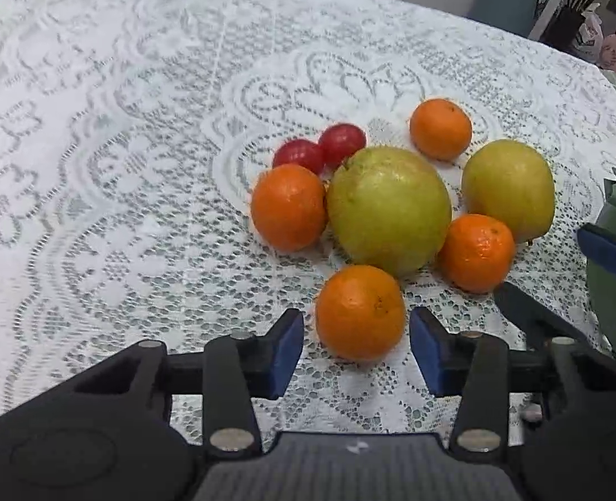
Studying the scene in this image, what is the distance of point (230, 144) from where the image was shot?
0.880ft

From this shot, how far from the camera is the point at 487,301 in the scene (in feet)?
0.786

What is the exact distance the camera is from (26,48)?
28.9 cm

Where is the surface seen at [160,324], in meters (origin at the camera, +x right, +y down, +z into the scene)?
(-0.073, 0.037, 0.197)

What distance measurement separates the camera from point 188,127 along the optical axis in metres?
0.270

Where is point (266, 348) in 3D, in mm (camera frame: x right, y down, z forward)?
(-12, 27, 113)

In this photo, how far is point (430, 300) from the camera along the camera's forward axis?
0.232 m

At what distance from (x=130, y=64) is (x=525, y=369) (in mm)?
338

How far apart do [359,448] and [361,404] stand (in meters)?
0.142

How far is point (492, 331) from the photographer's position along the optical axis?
22.8cm

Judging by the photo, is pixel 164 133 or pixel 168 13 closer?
pixel 164 133

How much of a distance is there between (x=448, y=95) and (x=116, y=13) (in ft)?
1.110

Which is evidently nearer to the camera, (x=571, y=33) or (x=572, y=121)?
(x=572, y=121)

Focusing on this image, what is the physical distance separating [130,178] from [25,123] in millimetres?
108

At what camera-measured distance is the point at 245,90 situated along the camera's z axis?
30.3 cm

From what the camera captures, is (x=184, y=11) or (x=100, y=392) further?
(x=184, y=11)

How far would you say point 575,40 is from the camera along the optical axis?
5.030 ft
